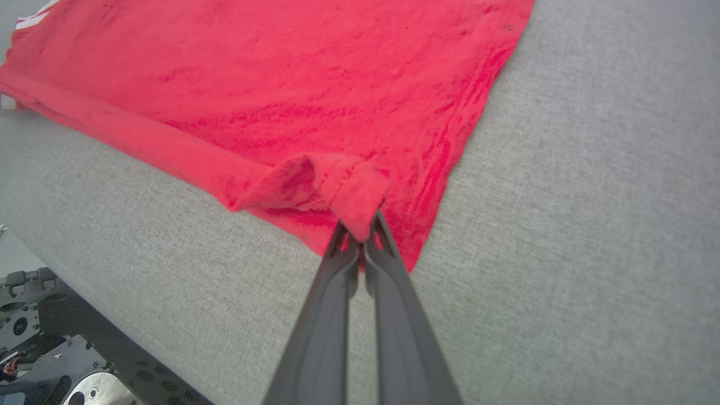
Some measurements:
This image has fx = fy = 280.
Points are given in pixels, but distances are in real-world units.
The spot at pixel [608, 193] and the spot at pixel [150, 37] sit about 0.357 meters from each other.
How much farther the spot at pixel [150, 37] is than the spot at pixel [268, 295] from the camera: 0.073 meters.
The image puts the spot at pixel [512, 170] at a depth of 0.162 meters.
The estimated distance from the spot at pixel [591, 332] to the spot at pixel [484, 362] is 0.056 meters.
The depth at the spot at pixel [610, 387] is 0.125 meters.
